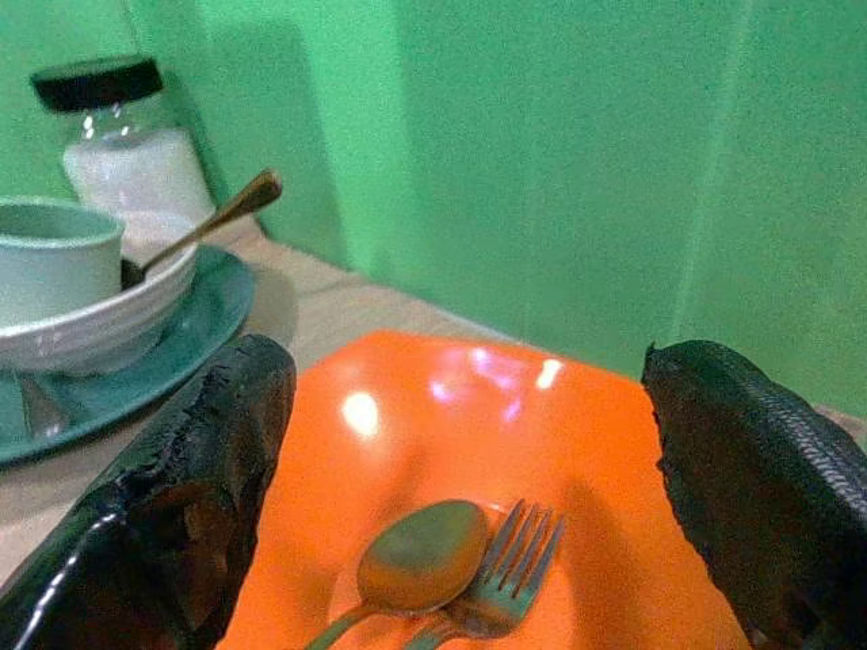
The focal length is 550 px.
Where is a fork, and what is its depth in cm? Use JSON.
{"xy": [492, 605], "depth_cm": 18.0}
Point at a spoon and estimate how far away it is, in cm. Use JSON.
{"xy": [423, 561], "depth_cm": 19.0}
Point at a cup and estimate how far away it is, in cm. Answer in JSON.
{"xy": [61, 270], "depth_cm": 31.3}
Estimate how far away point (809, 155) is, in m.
0.171
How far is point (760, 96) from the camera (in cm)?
17.3
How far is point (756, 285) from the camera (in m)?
0.201
